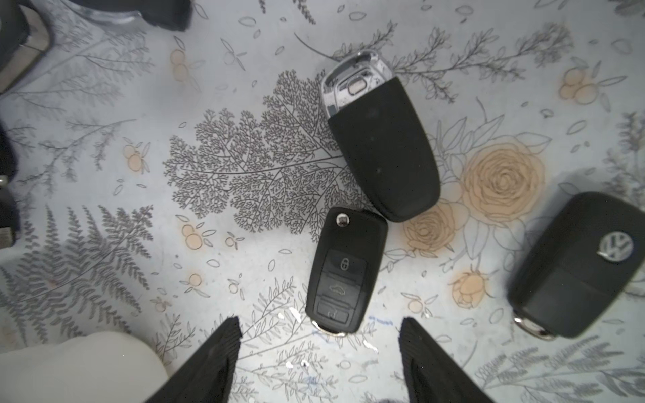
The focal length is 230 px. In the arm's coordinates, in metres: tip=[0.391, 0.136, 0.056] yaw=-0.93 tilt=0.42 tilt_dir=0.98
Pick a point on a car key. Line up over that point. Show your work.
Car key: pixel (345, 269)
Where the gripper would land: (327, 300)
Error right in the picture ≈ 0.010 m
Error up in the picture ≈ 0.018 m
Picture right, in the arm's axes = (cos(yaw), sin(yaw)) = (cos(-0.93), sin(-0.93)) = (0.598, -0.802)
Picture up, in the arm's axes = (-sin(yaw), cos(yaw)) = (0.802, 0.598)
Move = error right · picture right + error up · picture up = 0.010 · (0.598, -0.802) + 0.018 · (0.802, 0.598) = (0.020, 0.003) m
New position = tip + move = (0.391, 0.136) + (0.020, 0.003) = (0.411, 0.139) m
Length of the move = √(0.020² + 0.003²) = 0.02022 m
Lined up before moving (within 0.02 m)? 0.02022 ≥ 0.02, so no
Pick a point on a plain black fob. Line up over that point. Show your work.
Plain black fob: pixel (384, 149)
Where the gripper would land: (327, 300)
Error right in the picture ≈ 0.027 m
Error up in the picture ≈ 0.073 m
Picture right, in the arm's axes = (cos(yaw), sin(yaw)) = (cos(-0.93), sin(-0.93)) = (0.598, -0.802)
Picture up, in the arm's axes = (-sin(yaw), cos(yaw)) = (0.802, 0.598)
Move = error right · picture right + error up · picture up = 0.027 · (0.598, -0.802) + 0.073 · (0.802, 0.598) = (0.075, 0.022) m
New position = tip + move = (0.391, 0.136) + (0.075, 0.022) = (0.466, 0.158) m
Length of the move = √(0.075² + 0.022²) = 0.078 m
Lined up before moving (within 0.02 m)? 0.078 ≥ 0.02, so no
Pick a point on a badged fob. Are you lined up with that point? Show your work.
Badged fob: pixel (576, 269)
Where the gripper would land: (327, 300)
Error right in the picture ≈ 0.114 m
Error up in the picture ≈ 0.022 m
Picture right, in the arm's axes = (cos(yaw), sin(yaw)) = (cos(-0.93), sin(-0.93)) = (0.598, -0.802)
Picture up, in the arm's axes = (-sin(yaw), cos(yaw)) = (0.802, 0.598)
Move = error right · picture right + error up · picture up = 0.114 · (0.598, -0.802) + 0.022 · (0.802, 0.598) = (0.086, -0.078) m
New position = tip + move = (0.391, 0.136) + (0.086, -0.078) = (0.477, 0.058) m
Length of the move = √(0.086² + (-0.078)²) = 0.116 m
Lined up (within 0.02 m)? 0.116 ≥ 0.02, so no
